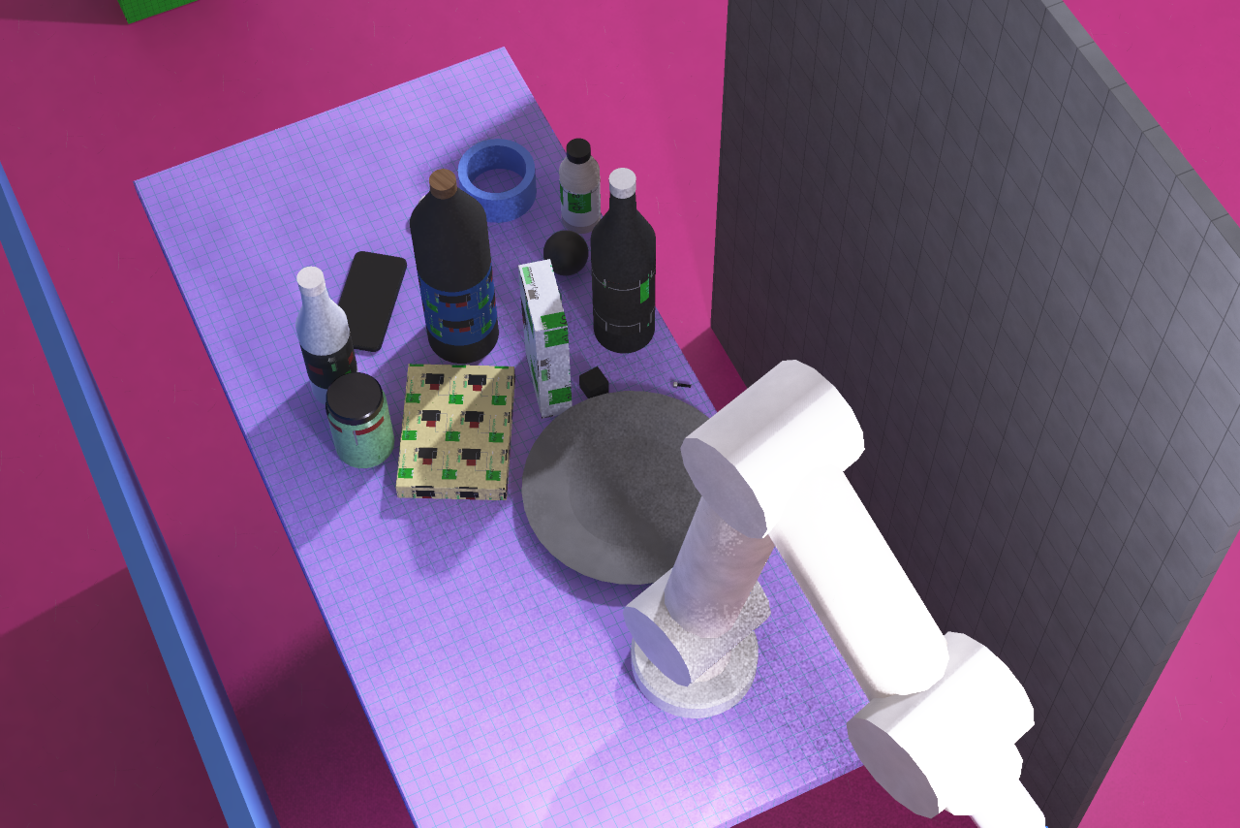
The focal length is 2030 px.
Prompt: Relative to the camera, is the spot at (895, 549) farther off than the spot at (324, 290)?
Response: Yes

Prompt: Tell me how far into the scene the bottle at (579, 188) sits, measured from the camera. Measure in metres.
Response: 2.51

Prompt: How far off is the spot at (330, 735) from whoever took this picture, in metres?
Response: 3.24

Prompt: How much is the distance from the spot at (717, 396) to the bottle at (579, 188), in metres?
Response: 1.10

